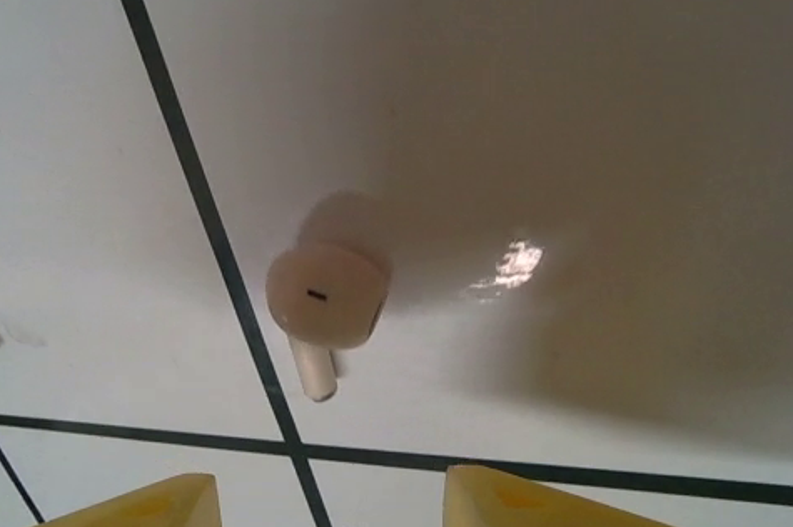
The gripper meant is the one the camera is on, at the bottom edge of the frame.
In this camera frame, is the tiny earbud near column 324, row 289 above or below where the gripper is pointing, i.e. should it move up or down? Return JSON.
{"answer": "up"}

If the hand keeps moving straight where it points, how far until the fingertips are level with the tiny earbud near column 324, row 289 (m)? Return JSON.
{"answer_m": 0.02}

